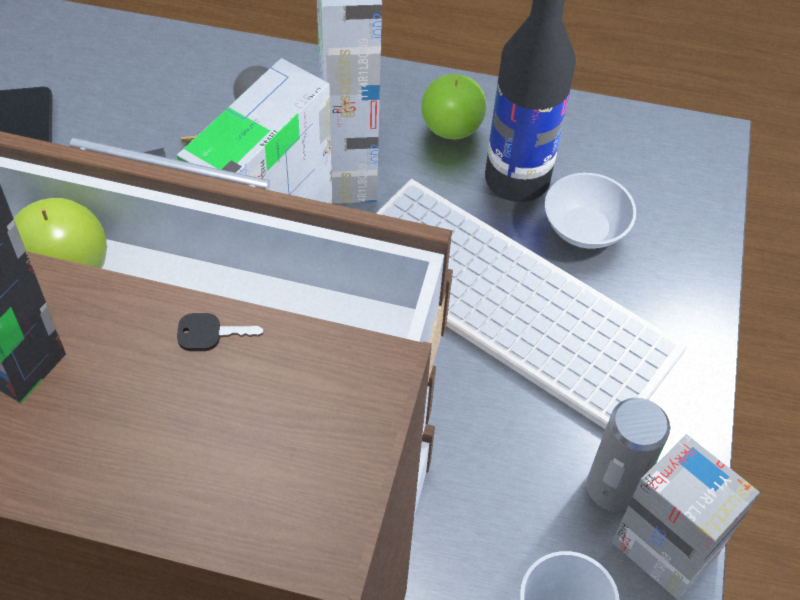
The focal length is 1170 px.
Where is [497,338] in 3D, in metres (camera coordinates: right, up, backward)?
(0.100, -0.039, -1.204)

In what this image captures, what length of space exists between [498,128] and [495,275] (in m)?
0.157

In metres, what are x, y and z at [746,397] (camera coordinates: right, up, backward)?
(0.587, -0.165, -1.990)

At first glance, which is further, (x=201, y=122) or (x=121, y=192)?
(x=201, y=122)

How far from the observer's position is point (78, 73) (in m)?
1.418

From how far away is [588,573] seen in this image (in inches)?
39.20

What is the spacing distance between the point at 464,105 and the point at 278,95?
0.881ft

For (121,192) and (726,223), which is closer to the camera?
(121,192)

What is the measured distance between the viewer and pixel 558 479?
1135mm

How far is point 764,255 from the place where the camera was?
2161mm

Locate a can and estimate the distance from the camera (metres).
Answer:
[627,452], 1.018 metres

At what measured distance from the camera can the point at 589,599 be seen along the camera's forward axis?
3.333 feet

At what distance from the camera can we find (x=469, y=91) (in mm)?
1330

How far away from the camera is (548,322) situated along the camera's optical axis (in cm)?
121.7

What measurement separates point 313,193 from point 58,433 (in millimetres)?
611

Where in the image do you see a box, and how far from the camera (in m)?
(352, 93), 1.175 m

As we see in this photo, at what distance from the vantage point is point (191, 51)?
1.445m

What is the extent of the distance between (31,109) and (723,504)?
2.933ft
